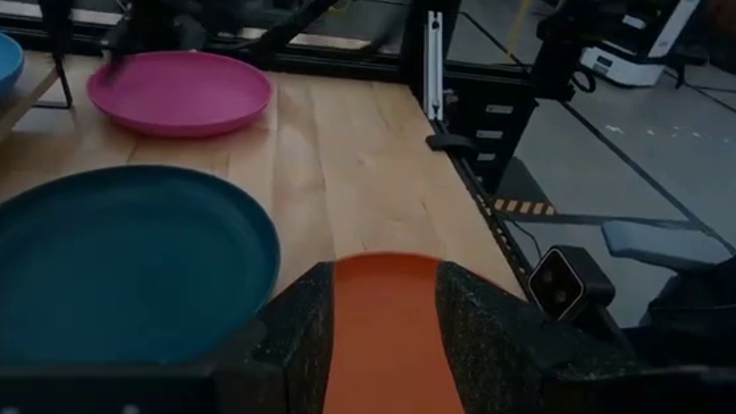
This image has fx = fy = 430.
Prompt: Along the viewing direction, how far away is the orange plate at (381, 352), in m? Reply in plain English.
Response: From where the picture was taken, the orange plate at (381, 352) is about 0.278 m away.

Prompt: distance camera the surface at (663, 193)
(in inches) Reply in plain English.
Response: The range from the camera to the surface at (663, 193) is 86.8 in.

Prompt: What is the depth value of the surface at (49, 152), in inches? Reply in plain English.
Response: Measured from the camera, the surface at (49, 152) is 15.1 in away.

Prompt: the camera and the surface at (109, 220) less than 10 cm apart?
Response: no

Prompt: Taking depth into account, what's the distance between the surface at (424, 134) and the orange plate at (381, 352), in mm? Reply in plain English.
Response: A string stretched from the surface at (424, 134) to the orange plate at (381, 352) would measure 328 mm.

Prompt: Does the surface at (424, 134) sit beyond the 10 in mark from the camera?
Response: yes

